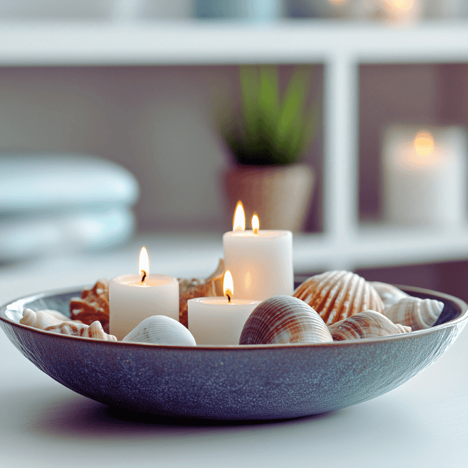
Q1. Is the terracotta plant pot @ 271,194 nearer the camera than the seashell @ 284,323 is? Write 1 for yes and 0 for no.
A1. 0

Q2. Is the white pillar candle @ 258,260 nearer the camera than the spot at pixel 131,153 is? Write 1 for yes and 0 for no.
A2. 1

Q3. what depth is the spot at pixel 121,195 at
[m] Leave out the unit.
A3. 1.185

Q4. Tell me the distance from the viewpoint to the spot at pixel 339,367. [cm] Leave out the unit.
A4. 59.7

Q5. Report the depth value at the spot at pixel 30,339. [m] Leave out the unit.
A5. 0.622

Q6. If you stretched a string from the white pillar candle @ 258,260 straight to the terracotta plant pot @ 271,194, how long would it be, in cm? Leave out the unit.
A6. 53.0

